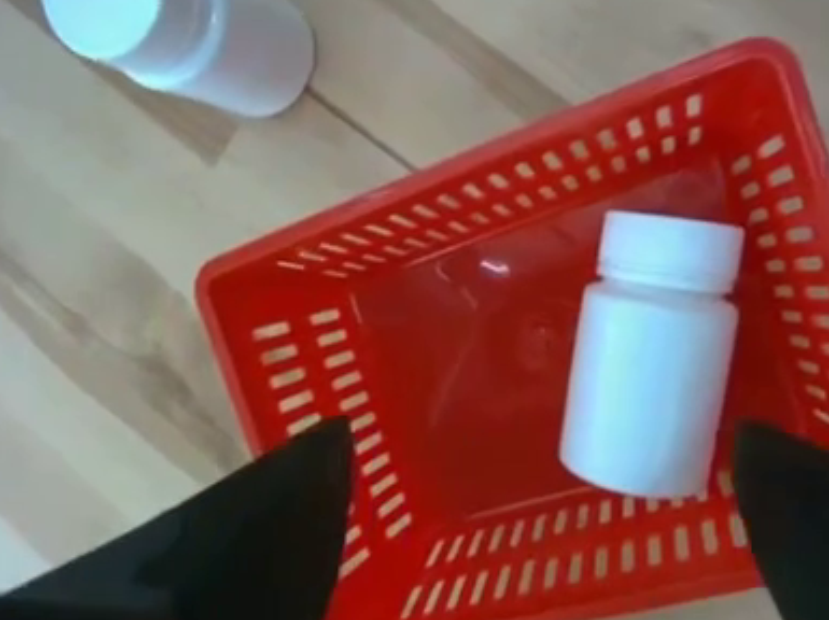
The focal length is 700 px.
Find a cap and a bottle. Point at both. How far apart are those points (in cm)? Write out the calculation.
Cap: pixel (670, 252), depth ≈ 16.6 cm
Bottle: pixel (659, 317), depth ≈ 16.7 cm
Difference across the image ≈ 1.6 cm
Depth difference = 16.7 - 16.6 = 0.1 cm
Total distance = √(difference across the image² + depth difference²) = √(1.6² + 0.1²) = 1.6 cm
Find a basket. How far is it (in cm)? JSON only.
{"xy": [392, 311], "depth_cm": 22.7}
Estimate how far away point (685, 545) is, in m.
0.173
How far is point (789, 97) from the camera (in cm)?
13.9
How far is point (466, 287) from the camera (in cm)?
22.0
